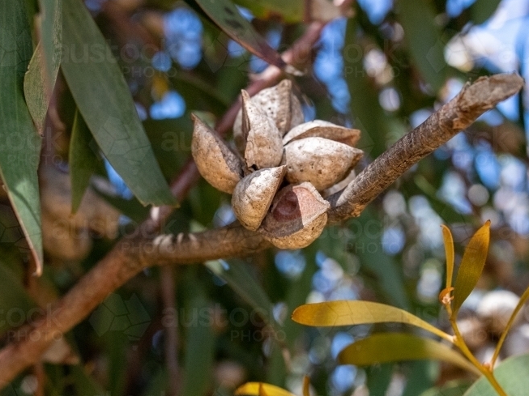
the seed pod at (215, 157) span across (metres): 0.012
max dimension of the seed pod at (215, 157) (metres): 0.027
